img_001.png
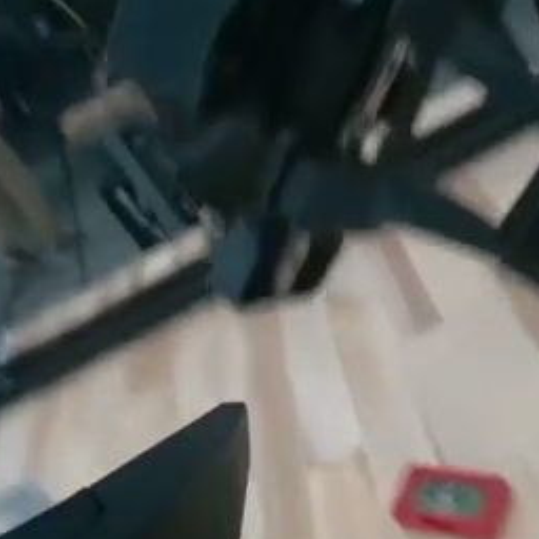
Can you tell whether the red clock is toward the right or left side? right
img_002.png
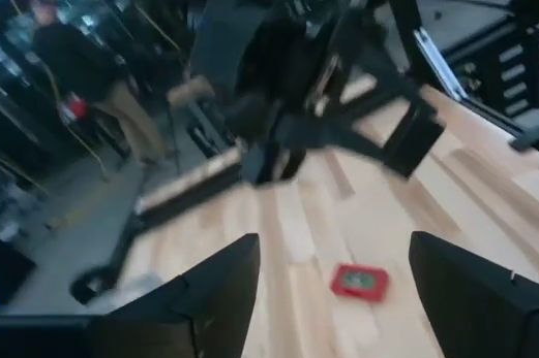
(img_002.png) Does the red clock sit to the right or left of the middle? right
